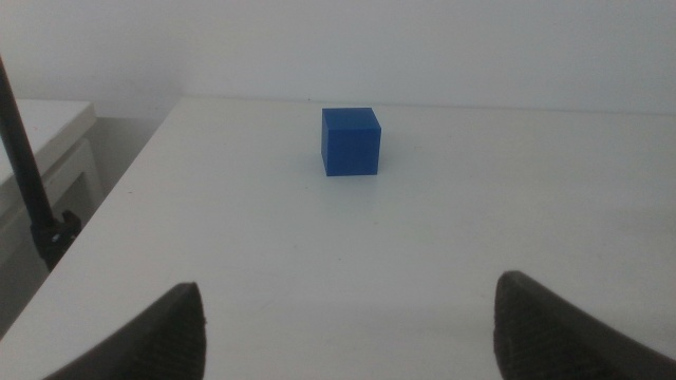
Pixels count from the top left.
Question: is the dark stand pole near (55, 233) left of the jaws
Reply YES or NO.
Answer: YES.

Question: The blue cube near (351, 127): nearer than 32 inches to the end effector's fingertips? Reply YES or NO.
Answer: YES.

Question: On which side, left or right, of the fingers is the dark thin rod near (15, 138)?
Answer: Left, as far as I can tell.

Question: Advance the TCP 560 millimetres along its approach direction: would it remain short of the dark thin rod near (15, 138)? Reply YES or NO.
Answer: NO.

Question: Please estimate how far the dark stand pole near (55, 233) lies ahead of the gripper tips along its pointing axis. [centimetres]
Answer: 32.1 centimetres along the approach axis.

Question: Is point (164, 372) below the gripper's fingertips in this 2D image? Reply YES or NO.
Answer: YES.

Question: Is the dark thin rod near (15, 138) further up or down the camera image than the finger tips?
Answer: The dark thin rod near (15, 138) is further up in the camera image.

